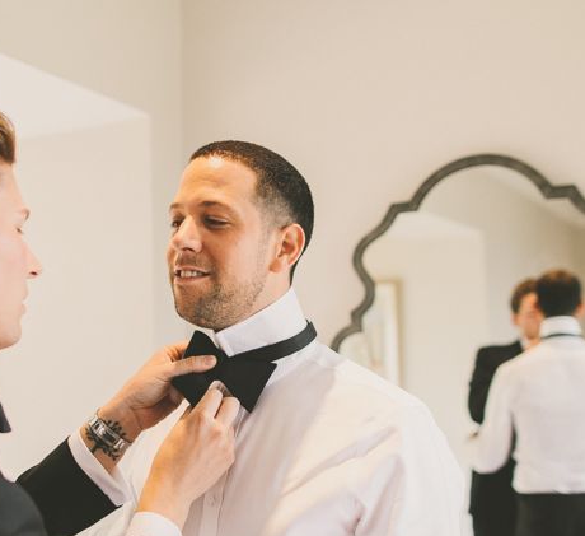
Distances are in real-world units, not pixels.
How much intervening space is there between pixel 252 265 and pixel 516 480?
1.27 metres

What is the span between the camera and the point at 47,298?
3.10 m

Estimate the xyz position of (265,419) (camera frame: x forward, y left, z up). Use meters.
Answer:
(1.50, 0.05, -0.26)

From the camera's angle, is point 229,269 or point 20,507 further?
point 229,269

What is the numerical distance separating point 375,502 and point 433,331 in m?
1.28

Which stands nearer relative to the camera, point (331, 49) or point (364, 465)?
point (364, 465)

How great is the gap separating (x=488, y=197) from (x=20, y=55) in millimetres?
1388

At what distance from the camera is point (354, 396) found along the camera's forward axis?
147 centimetres

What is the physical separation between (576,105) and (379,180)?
63 centimetres

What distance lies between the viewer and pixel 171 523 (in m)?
1.18

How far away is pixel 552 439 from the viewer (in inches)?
92.2

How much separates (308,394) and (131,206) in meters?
1.64

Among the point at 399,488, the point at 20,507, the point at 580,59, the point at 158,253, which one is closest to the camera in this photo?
the point at 20,507

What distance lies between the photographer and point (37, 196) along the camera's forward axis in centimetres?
317

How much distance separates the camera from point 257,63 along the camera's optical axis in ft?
9.82

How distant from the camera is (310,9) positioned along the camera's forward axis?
2.89 meters

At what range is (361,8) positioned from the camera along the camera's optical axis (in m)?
2.79

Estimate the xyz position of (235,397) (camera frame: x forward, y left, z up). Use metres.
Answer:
(1.45, 0.09, -0.22)

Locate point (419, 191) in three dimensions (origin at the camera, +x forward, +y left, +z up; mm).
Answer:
(2606, -382, 229)

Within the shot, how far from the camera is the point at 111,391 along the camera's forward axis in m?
2.94

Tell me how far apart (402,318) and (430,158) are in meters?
0.49

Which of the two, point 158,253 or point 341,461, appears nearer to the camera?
point 341,461

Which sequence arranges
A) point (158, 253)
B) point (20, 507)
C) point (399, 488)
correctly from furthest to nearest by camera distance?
point (158, 253)
point (399, 488)
point (20, 507)
